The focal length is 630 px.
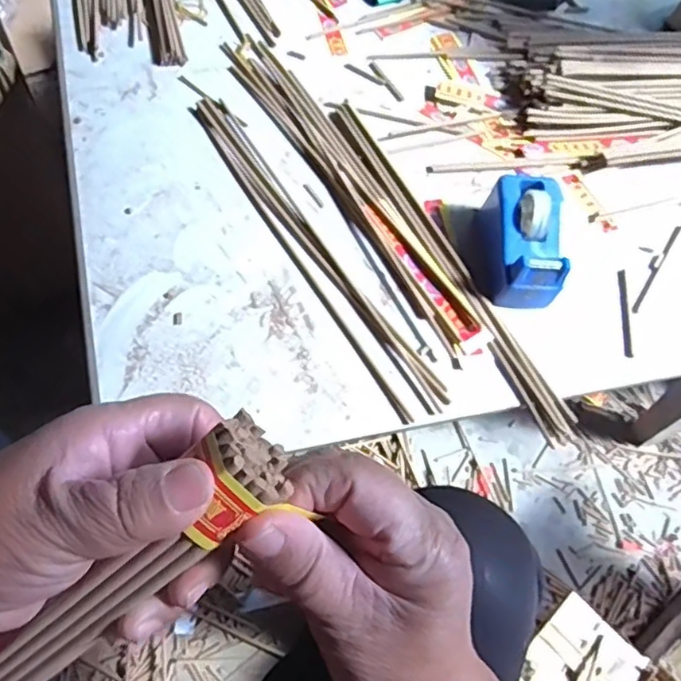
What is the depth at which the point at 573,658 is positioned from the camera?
613 mm

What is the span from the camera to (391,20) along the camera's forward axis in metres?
0.68

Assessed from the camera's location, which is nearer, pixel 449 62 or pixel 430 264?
pixel 430 264

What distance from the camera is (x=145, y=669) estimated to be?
73.4cm

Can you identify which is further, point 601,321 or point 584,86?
point 584,86

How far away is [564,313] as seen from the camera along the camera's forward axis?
53.8cm

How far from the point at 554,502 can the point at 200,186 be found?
0.67 metres

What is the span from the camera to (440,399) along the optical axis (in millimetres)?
483

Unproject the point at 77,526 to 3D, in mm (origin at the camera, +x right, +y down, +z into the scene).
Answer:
(-76, 54, 175)

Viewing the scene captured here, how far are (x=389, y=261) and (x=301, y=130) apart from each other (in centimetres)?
16.1

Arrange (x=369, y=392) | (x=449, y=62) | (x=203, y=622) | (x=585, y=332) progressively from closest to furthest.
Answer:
(x=369, y=392)
(x=585, y=332)
(x=449, y=62)
(x=203, y=622)

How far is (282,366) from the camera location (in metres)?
0.48

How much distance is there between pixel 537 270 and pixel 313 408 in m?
0.20

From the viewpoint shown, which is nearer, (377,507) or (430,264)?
(377,507)

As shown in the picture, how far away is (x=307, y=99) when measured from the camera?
608 millimetres

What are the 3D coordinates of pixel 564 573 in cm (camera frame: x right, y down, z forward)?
(29.8, 31.7, 87.6)

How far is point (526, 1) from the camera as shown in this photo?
709 millimetres

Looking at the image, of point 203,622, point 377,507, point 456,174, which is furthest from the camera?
point 203,622

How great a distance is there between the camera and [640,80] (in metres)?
0.63

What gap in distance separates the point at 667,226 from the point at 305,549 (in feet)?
1.72

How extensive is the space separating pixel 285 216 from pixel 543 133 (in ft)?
0.86

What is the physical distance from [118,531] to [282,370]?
305 millimetres

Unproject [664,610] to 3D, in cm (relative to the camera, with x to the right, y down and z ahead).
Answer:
(41.9, 35.5, 86.0)
